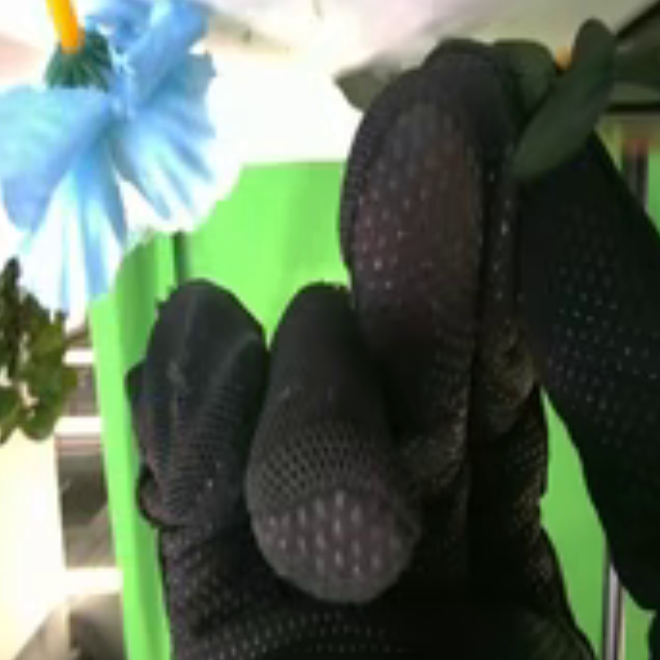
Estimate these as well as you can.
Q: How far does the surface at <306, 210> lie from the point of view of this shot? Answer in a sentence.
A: By my estimate, the surface at <306, 210> is 115 cm from the camera.
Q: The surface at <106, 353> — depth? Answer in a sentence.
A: Relative to the camera, the surface at <106, 353> sits at a depth of 124 cm.
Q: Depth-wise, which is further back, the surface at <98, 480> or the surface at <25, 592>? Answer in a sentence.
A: Of the surface at <98, 480> and the surface at <25, 592>, the one sitting further away is the surface at <98, 480>.
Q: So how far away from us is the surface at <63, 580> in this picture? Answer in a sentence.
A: The z-distance from the camera to the surface at <63, 580> is 323 cm.
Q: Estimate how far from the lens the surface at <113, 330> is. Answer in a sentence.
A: From where the picture was taken, the surface at <113, 330> is about 123 cm away.
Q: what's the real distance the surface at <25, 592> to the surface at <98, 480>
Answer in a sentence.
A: The estimated distance from the surface at <98, 480> to the surface at <25, 592> is 114 cm.
